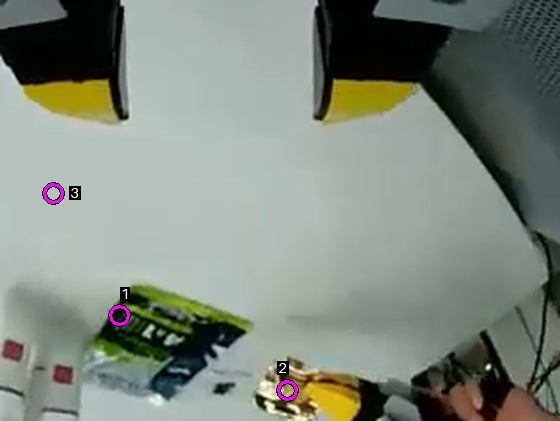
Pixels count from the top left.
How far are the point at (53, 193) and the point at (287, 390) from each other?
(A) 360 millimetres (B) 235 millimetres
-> (B)
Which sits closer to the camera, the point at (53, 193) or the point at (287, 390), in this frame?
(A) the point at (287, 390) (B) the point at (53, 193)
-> (B)
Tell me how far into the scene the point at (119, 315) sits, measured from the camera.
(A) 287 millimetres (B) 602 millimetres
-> (A)
